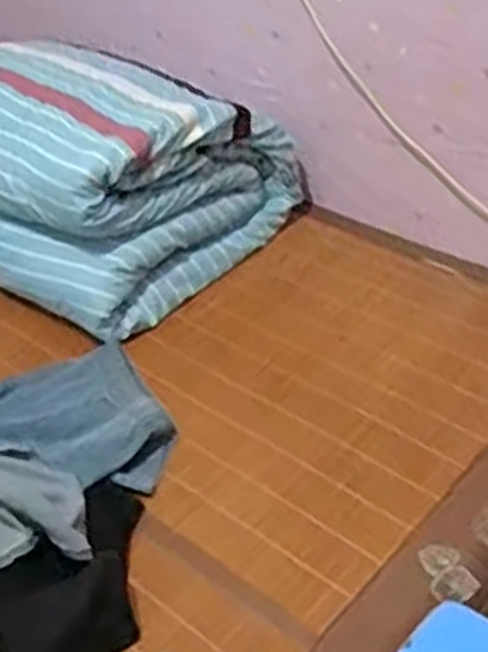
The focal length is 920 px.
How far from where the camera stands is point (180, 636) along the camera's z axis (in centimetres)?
110.8

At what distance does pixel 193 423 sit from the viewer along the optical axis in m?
1.381

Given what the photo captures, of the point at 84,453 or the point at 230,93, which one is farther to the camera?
the point at 230,93

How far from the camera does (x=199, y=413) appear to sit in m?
1.401

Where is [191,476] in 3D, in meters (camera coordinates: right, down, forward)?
(-0.074, 0.211, 1.301)

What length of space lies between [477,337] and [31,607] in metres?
0.853

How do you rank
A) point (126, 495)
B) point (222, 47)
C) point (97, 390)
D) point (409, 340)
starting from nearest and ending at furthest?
point (126, 495)
point (97, 390)
point (409, 340)
point (222, 47)

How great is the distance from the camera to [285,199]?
175.9 cm

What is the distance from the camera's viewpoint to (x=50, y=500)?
3.828 ft

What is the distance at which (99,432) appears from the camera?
1.352 m

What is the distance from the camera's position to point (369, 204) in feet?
5.862

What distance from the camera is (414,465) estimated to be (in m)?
1.319

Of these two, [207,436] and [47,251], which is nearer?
[207,436]

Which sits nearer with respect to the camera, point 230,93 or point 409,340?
point 409,340

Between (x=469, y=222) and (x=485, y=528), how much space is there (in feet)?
2.090

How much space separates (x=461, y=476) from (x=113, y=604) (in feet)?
1.668

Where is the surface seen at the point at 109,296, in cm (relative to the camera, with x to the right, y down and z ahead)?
(-22.1, -4.7, 149.0)

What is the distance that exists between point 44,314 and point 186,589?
1.906 ft

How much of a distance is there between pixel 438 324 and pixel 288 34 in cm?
60.6

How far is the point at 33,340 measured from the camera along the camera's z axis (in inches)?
61.31

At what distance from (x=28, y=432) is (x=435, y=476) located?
0.581 meters

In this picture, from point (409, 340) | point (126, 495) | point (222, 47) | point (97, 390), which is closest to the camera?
point (126, 495)

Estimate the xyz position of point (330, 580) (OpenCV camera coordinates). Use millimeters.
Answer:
(106, 315, 1171)
